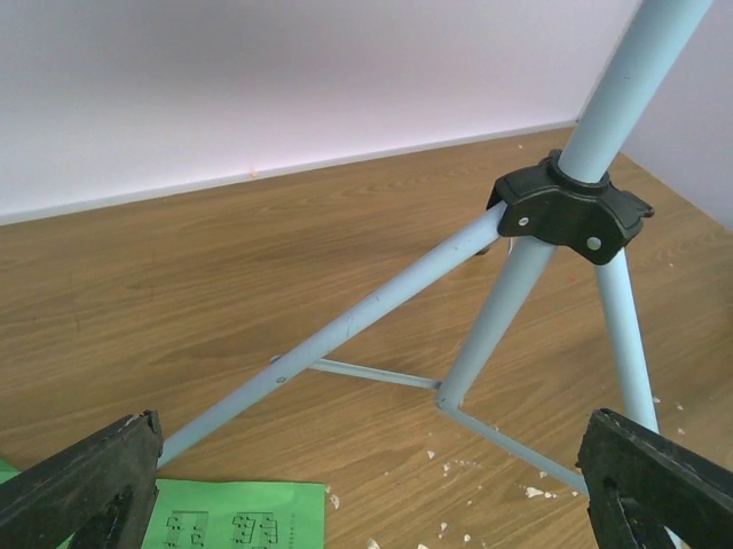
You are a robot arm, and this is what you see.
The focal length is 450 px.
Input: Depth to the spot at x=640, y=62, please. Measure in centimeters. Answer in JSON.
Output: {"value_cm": 15.3}
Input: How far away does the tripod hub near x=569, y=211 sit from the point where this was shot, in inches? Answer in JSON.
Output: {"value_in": 7.4}
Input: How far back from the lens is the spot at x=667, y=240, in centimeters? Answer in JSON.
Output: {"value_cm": 59.8}
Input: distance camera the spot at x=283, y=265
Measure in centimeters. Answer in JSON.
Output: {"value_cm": 47.0}
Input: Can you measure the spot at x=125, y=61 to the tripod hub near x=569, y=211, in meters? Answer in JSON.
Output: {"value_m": 0.433}
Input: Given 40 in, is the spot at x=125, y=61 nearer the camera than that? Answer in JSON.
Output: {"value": true}
